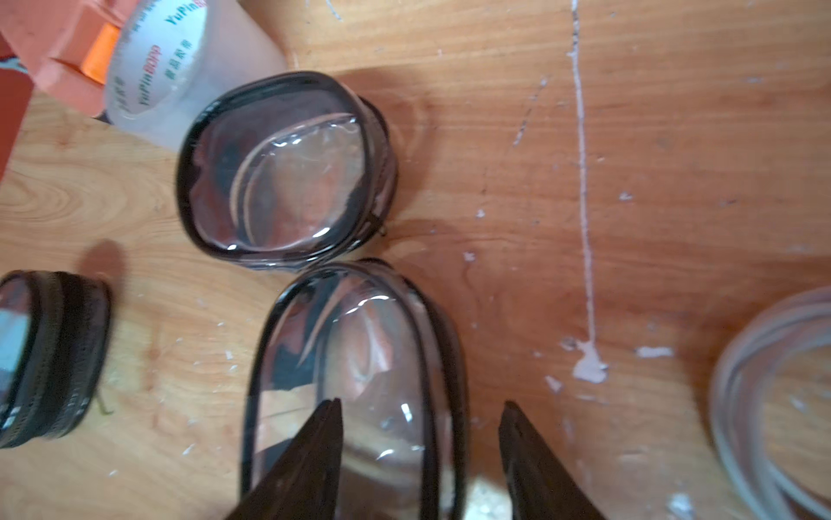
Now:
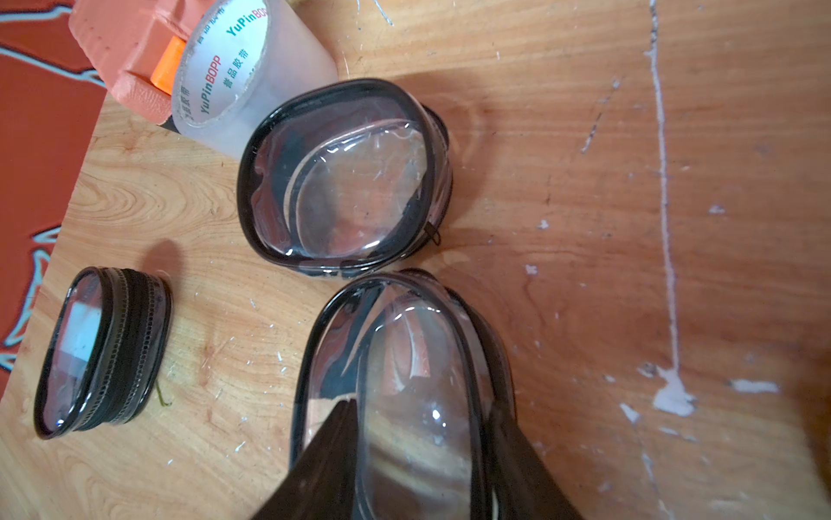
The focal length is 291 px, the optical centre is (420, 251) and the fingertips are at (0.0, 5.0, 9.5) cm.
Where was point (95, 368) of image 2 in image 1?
[22, 379]
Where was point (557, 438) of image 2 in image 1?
[491, 412]
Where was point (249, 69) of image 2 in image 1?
[189, 60]
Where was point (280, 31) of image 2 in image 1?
[220, 22]
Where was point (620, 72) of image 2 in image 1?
[547, 71]
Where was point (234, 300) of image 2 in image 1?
[180, 299]
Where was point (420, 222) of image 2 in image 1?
[359, 213]
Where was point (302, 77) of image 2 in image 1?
[246, 69]
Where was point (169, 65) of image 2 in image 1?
[102, 54]
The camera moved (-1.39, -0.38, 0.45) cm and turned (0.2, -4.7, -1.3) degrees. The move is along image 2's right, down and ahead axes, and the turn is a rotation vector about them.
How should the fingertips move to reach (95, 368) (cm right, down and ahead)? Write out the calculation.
In image 1: (22, 379)
Lens distortion: small
Without the rotation = (22, 379) rotated by (-0.2, 4.7, 1.3) degrees = (81, 360)
Disparity in x = 81 − 95 = -14 px
Pixels from centre = 81 − 420 = -339 px
Depth = (focal length × move right − pixels from centre × move ahead) ÷ disparity = (291 × (-1.39) − (-339) × 0.45) ÷ (-14) = (-404.49 − (-152.55)) ÷ (-14) = -251.94 ÷ (-14) = 18.0 cm
Right of the camera ≈ -20.1 cm
Down from the camera ≈ 6.8 cm
From the fingertips = (right, down, depth) − fingertips = (-20.1, 6.8, 18.0) − (0.0, 5.0, 9.5) = (-20.1, 1.8, 8.5) cm
Is that point where the fingertips would close? no
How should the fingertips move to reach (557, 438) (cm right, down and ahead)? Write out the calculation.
In image 1: (491, 412)
Lens distortion: small
Without the rotation = (491, 412) rotated by (-0.2, 4.7, 1.3) degrees = (513, 419)
Disparity in x = 513 − 557 = -44 px
Pixels from centre = 513 − 420 = 93 px
Depth = (focal length × move right − pixels from centre × move ahead) ÷ disparity = (291 × (-1.39) − 93 × 0.45) ÷ (-44) = (-404.49 − 41.85) ÷ (-44) = -446.34 ÷ (-44) = 10.1 cm
Right of the camera ≈ 4.8 cm
Down from the camera ≈ 6.1 cm
From the fingertips = (right, down, depth) − fingertips = (4.8, 6.1, 10.1) − (0.0, 5.0, 9.5) = (4.8, 1.1, 0.6) cm
Is that point where the fingertips would close? maybe
